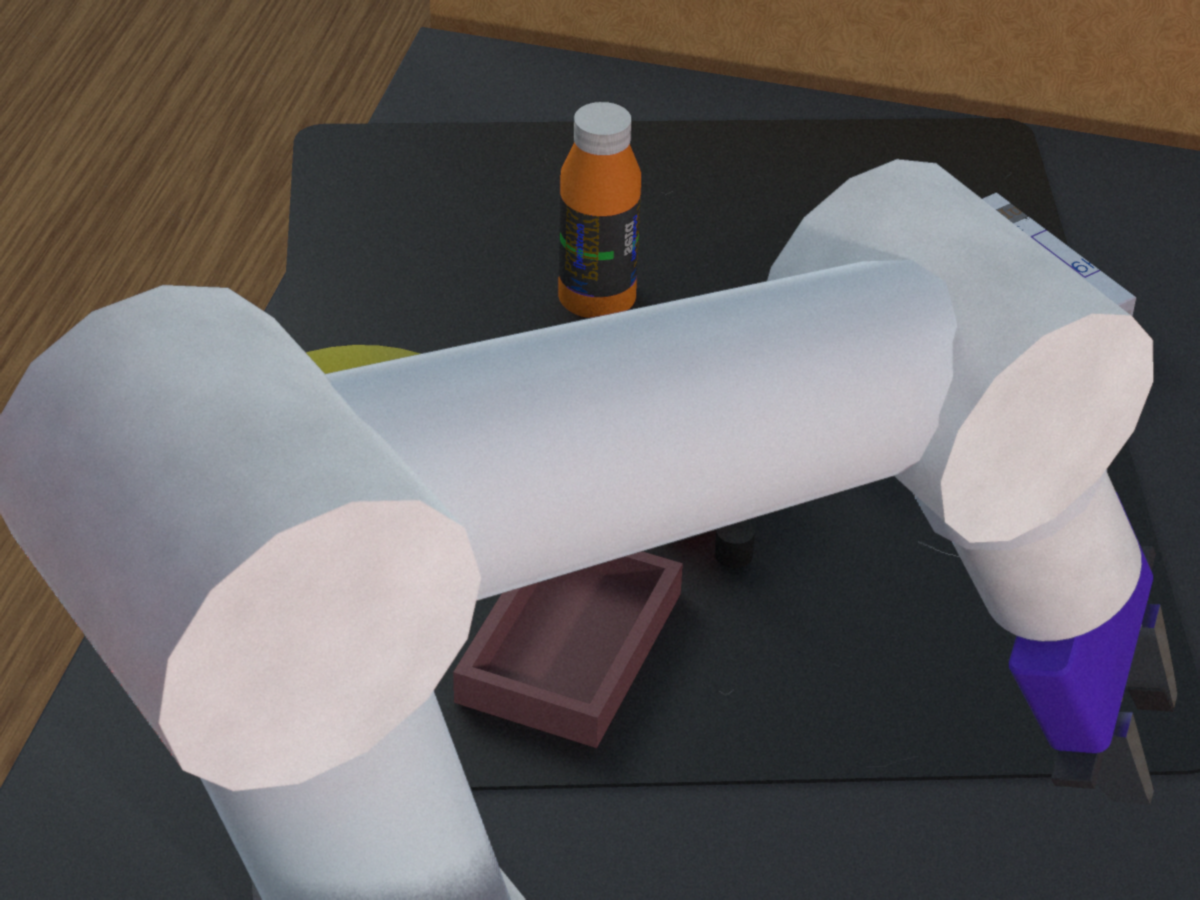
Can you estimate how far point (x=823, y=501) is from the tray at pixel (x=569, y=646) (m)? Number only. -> 0.17
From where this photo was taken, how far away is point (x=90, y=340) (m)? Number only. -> 0.69
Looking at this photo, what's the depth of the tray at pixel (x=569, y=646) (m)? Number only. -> 1.27
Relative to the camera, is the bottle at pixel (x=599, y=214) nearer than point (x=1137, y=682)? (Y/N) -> N.
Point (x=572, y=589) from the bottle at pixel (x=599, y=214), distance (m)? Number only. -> 0.23
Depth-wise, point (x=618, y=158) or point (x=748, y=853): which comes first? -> point (x=748, y=853)
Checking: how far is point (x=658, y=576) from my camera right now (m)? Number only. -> 1.29
